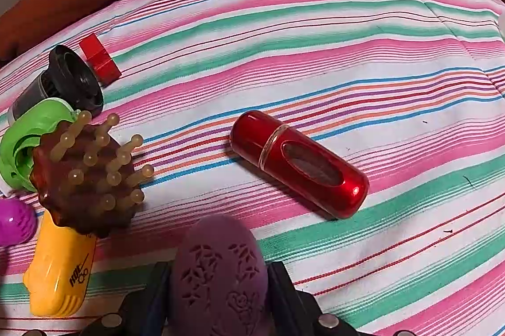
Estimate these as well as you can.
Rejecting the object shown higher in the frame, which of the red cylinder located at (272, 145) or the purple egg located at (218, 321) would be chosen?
the purple egg
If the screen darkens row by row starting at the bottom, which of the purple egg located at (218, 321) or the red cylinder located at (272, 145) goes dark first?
the purple egg
